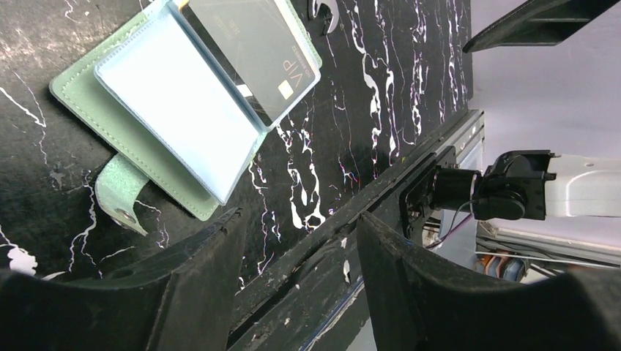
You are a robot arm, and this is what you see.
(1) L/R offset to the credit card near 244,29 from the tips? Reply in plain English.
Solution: Compared with the fingertips, the credit card near 244,29 sits off to the side by 3.3 centimetres to the left.
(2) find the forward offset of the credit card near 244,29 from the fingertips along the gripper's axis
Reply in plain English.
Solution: In the gripper's forward direction, the gap from the tips to the credit card near 244,29 measures 10.6 centimetres.
